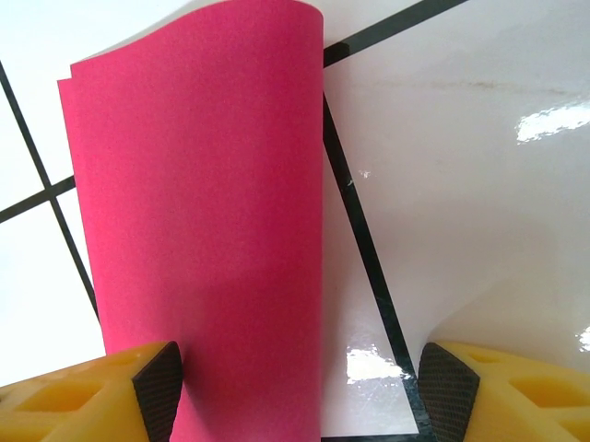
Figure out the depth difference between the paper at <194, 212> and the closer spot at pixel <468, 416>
2.1 cm
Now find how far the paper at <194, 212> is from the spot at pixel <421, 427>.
8.2 cm
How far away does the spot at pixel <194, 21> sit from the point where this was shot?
8.1 cm
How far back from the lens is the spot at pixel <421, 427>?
9.5 cm
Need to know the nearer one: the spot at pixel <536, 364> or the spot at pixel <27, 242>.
the spot at pixel <536, 364>
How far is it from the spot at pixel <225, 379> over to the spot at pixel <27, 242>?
9.8 cm
